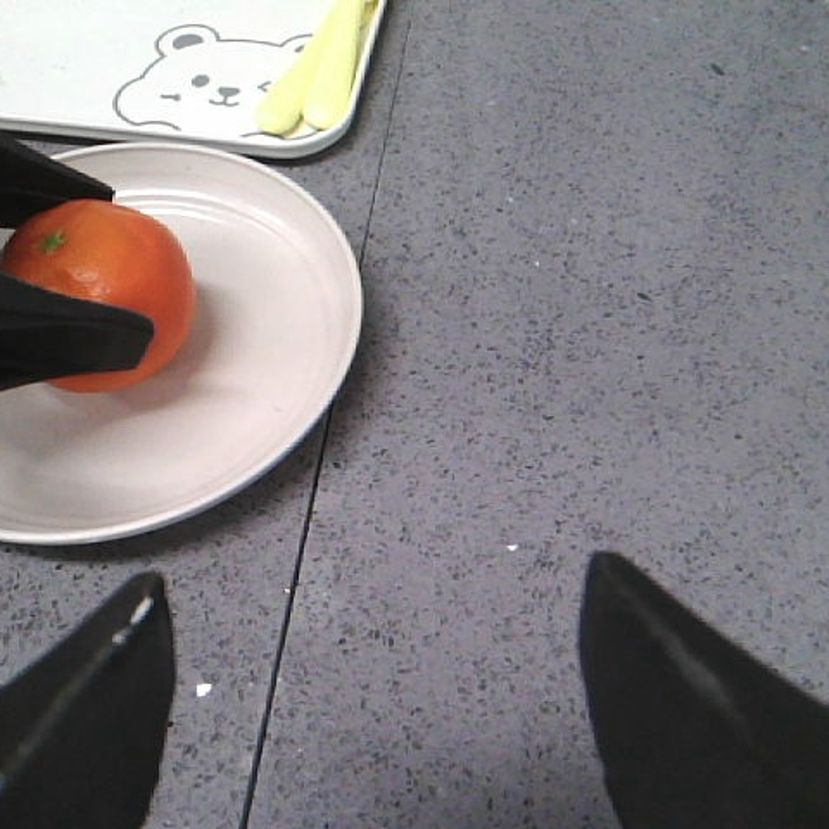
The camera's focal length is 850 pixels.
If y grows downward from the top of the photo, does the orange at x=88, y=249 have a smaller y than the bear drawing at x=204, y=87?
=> no
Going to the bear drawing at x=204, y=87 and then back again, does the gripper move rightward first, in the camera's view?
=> no
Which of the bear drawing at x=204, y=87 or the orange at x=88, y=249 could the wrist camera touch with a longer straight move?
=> the bear drawing
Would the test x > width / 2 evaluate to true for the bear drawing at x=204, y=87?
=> no
